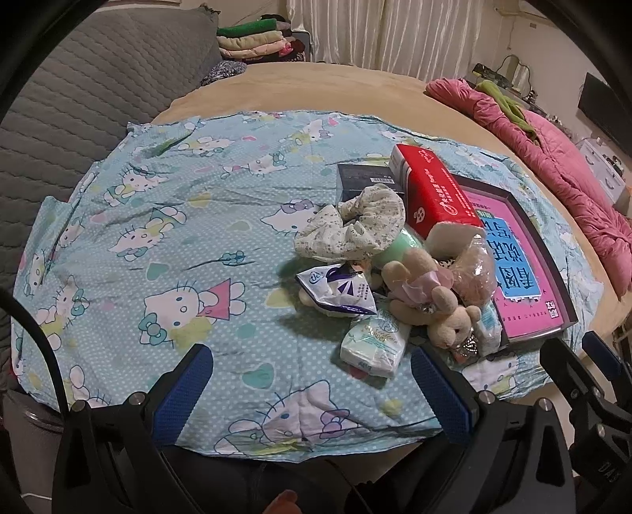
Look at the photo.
Q1. how far away is the Hello Kitty cloth at column 177, row 245 from the floral scrunchie at column 355, row 225
(Unit: meters)
A1. ~0.217m

Q2. how far away is the white-blue sachet at column 335, row 288 from the beige plush bunny at column 430, row 300
(Unit: meters)
A2. ~0.079m

Q3. how far away is the red tissue box at column 432, row 193 from the dark box at column 363, row 178
(Unit: meters)
A3. ~0.088m

Q4. how far away is point column 476, row 269 from the tan bed at column 316, row 87
(Unit: meters)
A4. ~0.898m

Q5. how far away is point column 506, row 257 from point column 439, row 402
(Unit: meters)
A5. ~0.343m

